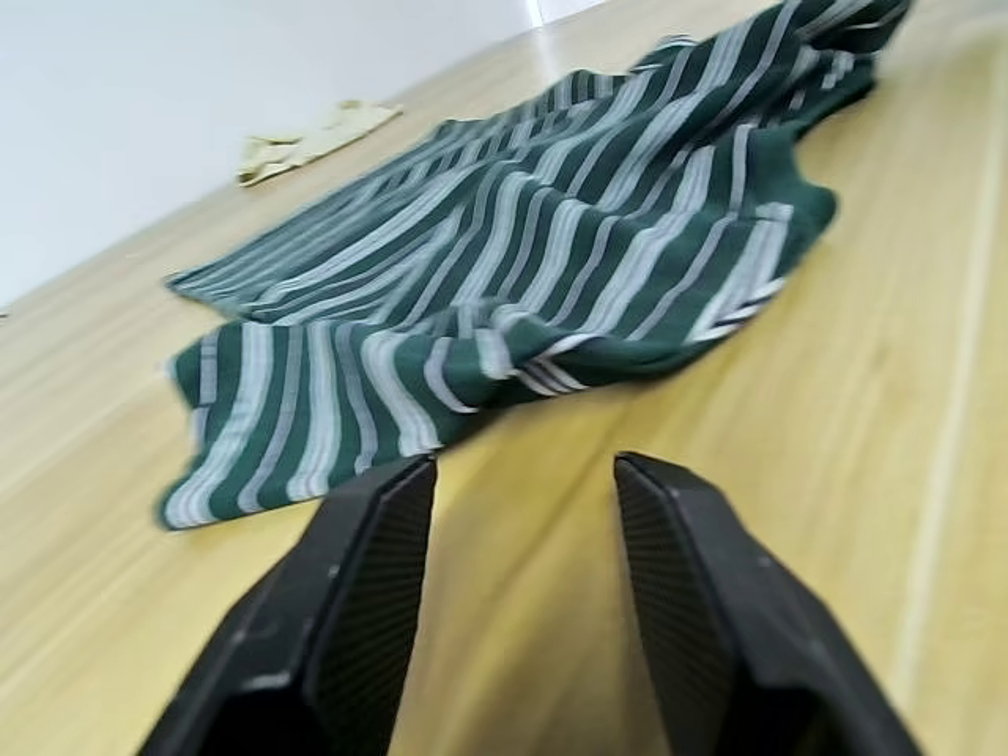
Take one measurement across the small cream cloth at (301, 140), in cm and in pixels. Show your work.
Physical size ≈ 19.7 cm
Opposite edges: (242, 164), (388, 107)
Size in pixels = √((388 - 242)² + (164 - 107)²) = 157 px
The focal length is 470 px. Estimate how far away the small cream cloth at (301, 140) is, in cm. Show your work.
Depth = focal length · physical size / size in pixels = 470 · 19.7 / 157 = 59.0 cm
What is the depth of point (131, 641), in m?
0.125
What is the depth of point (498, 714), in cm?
8.8
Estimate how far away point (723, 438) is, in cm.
11.7
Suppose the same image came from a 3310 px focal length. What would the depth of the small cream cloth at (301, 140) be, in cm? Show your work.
Depth = focal length · physical size / size in pixels = 3310 · 19.7 / 157 = 415.3 cm
